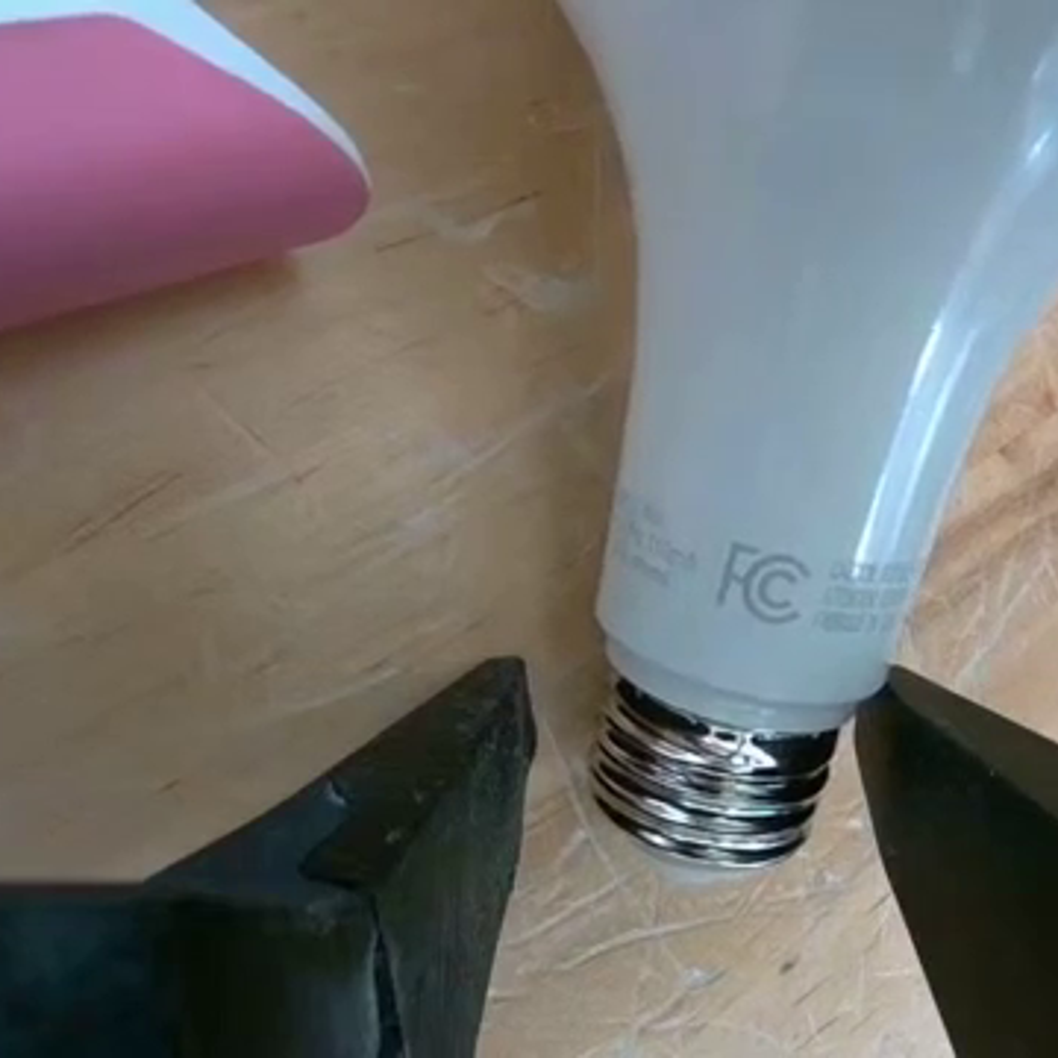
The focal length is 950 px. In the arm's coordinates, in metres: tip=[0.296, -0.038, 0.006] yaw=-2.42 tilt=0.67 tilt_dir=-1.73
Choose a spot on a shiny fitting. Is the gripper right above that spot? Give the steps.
Shiny fitting: at (706, 789)
Where the gripper would land: (663, 704)
Error right in the image: about -0.003 m
Error up in the image: about -0.007 m
Image right, in the arm's axes = (cos(yaw), sin(yaw)) = (cos(-2.42), sin(-2.42)) = (-0.751, -0.661)
Image up, in the arm's axes = (-sin(yaw), cos(yaw)) = (0.661, -0.751)
Move = error right * image right + error up * image up = -0.003 * (-0.751, -0.661) + (-0.007) * (0.661, -0.751) = (-0.002, 0.007) m
New position = tip + move = (0.296, -0.038) + (-0.002, 0.007) = (0.294, -0.031) m
Length of the move = sqrt((-0.002)^2 + 0.007^2) = 0.007 m
Lined up (within 0.02 m)? 0.007 < 0.02, so yes
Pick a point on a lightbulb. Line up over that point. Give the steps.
Lightbulb: at (891, 148)
Where the gripper would land: (663, 704)
Error right in the image: about -0.002 m
Error up in the image: about 0.050 m
Image right, in the arm's axes = (cos(yaw), sin(yaw)) = (cos(-2.42), sin(-2.42)) = (-0.751, -0.661)
Image up, in the arm's axes = (-sin(yaw), cos(yaw)) = (0.661, -0.751)
Move = error right * image right + error up * image up = -0.002 * (-0.751, -0.661) + 0.050 * (0.661, -0.751) = (0.035, -0.036) m
New position = tip + move = (0.296, -0.038) + (0.035, -0.036) = (0.331, -0.074) m
Length of the move = sqrt(0.035^2 + (-0.036)^2) = 0.050 m
Lined up before the move (within 0.02 m)? 0.050 >= 0.02, so no
